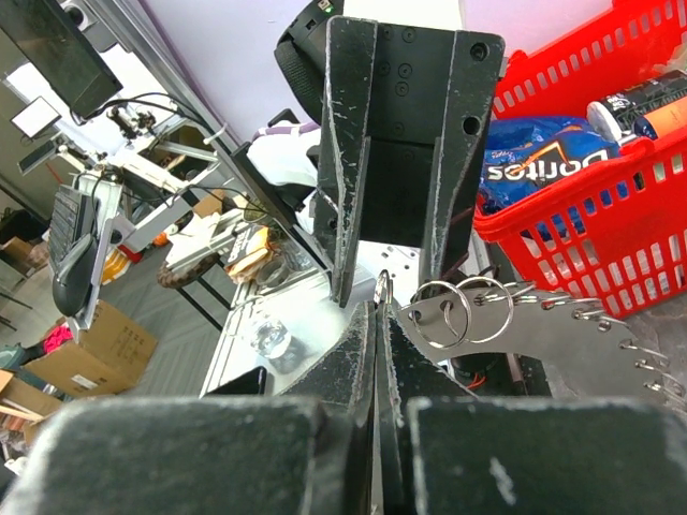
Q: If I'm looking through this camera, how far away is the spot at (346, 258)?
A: 16.7 cm
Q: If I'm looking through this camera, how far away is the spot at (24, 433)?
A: 274.5 cm
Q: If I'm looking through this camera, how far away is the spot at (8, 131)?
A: 475.4 cm
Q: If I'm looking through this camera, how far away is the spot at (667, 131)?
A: 45.8 cm
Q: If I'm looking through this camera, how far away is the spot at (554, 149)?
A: 51.7 cm
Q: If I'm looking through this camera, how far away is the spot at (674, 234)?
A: 43.2 cm
